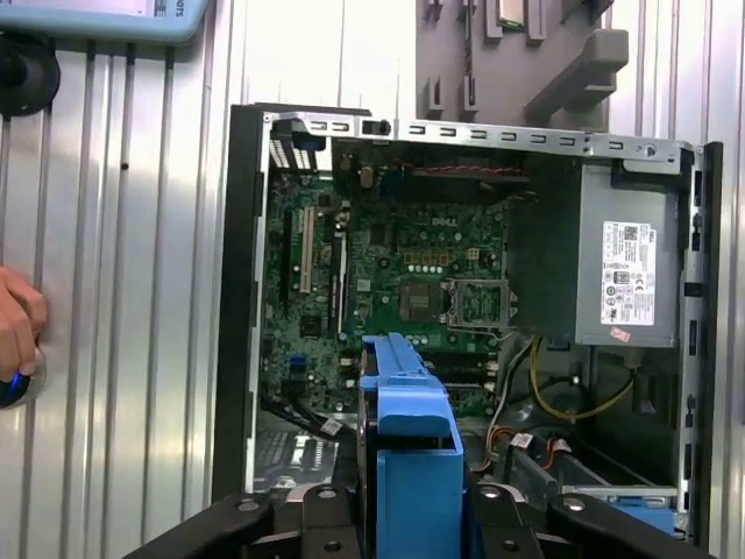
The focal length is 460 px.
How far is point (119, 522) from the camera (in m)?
0.47
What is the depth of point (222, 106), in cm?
48.6
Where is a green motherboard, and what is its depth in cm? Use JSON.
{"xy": [361, 262], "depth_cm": 47.5}
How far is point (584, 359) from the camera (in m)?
0.50
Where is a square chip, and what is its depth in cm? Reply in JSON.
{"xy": [420, 297], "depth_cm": 47.8}
